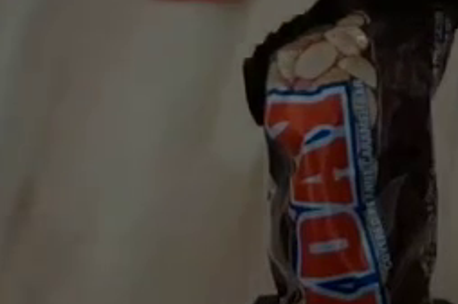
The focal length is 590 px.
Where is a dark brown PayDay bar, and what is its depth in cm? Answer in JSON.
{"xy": [345, 71], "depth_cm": 8.0}
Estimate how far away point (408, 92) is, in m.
0.082
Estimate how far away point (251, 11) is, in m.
0.228
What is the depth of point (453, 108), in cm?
21.4
